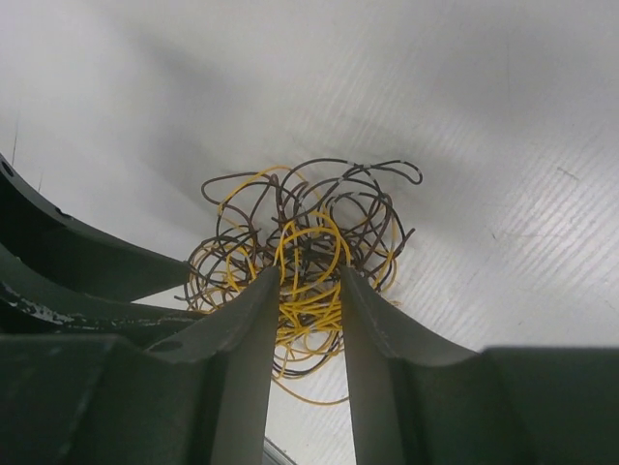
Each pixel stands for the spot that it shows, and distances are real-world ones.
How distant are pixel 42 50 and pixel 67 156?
8.6cm

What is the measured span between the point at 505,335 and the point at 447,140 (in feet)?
0.379

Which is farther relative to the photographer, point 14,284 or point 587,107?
point 587,107

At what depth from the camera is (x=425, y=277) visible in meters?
0.225

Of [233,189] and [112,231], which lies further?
[112,231]

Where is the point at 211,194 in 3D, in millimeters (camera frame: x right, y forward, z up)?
(-73, 270, 26)

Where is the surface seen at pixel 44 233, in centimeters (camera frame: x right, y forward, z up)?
(-13.2, 18.3, -0.2)

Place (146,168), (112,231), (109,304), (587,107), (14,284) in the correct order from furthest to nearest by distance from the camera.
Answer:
(112,231)
(146,168)
(587,107)
(109,304)
(14,284)

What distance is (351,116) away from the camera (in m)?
0.222

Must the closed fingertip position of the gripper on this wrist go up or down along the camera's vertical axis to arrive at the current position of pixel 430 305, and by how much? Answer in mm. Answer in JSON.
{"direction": "down", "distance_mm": 28}

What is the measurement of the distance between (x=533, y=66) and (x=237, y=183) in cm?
18.4

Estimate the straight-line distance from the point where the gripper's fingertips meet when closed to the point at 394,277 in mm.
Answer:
95

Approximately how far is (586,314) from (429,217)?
9.6 cm

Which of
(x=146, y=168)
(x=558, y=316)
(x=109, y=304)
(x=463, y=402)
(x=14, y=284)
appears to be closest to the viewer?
(x=463, y=402)

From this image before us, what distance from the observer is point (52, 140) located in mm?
325

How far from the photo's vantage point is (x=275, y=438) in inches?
11.58

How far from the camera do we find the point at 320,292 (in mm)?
223

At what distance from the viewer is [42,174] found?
0.338 meters

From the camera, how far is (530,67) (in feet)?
0.606

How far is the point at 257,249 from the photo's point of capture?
0.822 ft

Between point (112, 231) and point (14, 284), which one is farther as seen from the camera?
point (112, 231)

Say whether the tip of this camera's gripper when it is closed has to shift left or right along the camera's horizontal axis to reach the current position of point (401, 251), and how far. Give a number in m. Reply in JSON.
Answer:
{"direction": "right", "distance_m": 0.054}

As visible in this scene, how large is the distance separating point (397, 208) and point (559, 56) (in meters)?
0.107

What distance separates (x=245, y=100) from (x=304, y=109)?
4.2 cm

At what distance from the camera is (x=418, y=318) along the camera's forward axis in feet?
0.758

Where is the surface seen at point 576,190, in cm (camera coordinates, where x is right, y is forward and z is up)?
(13.3, 18.8, 2.0)

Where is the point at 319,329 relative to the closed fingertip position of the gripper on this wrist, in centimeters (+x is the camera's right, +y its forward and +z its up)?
(0.6, 7.8, -4.2)
